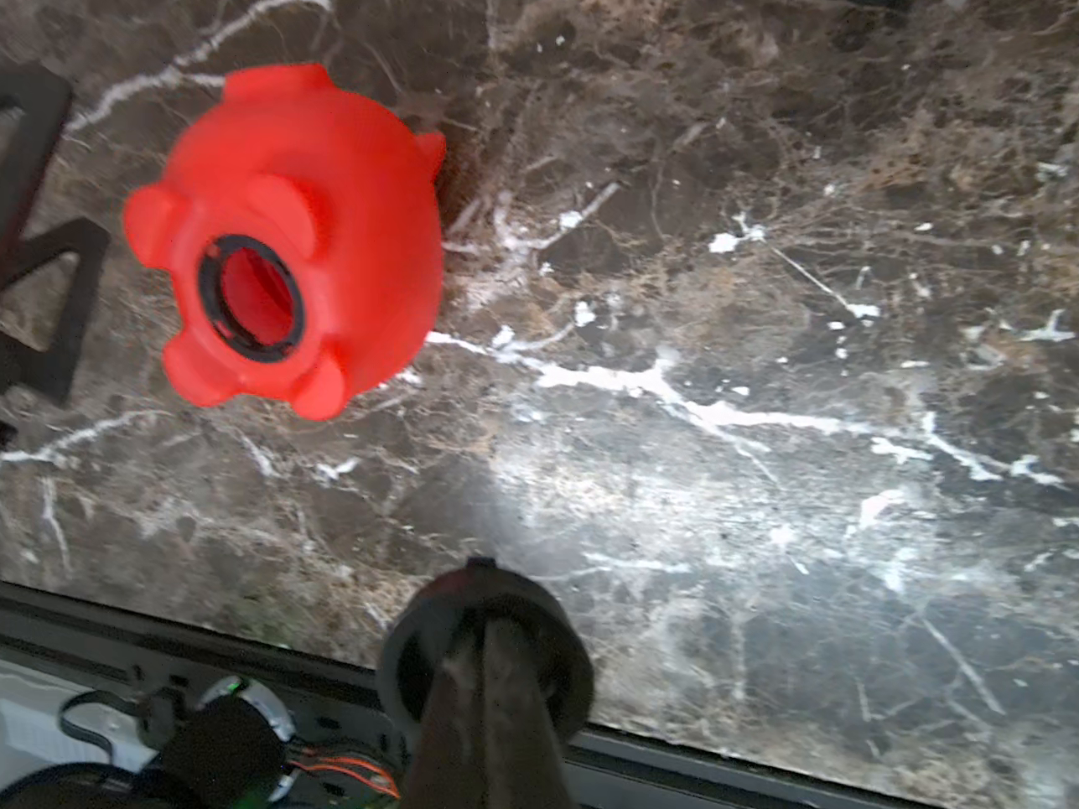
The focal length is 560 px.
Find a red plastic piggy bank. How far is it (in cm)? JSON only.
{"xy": [289, 227], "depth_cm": 17.2}
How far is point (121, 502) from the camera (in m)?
0.369
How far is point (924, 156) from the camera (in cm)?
20.4
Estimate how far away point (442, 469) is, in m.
0.286
